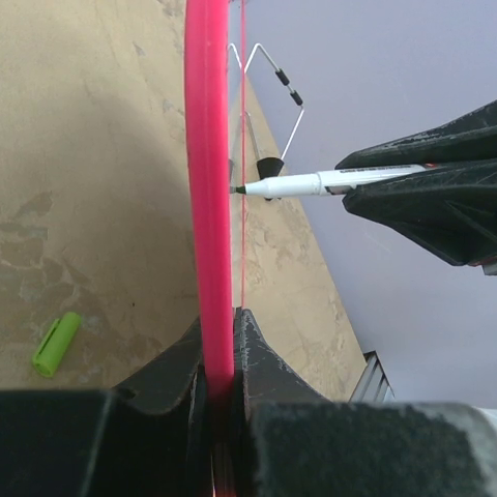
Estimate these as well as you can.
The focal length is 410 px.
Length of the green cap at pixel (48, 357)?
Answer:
4.1 centimeters
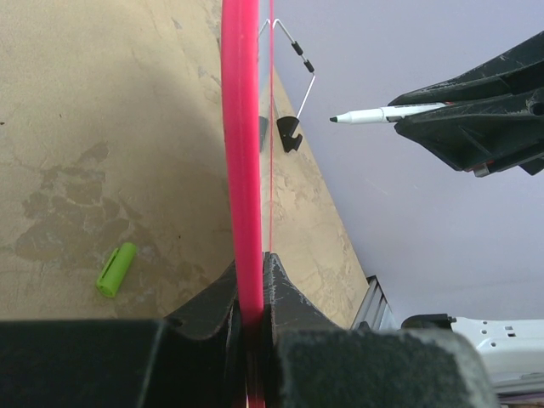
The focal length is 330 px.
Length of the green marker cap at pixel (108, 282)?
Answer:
4.2 centimeters
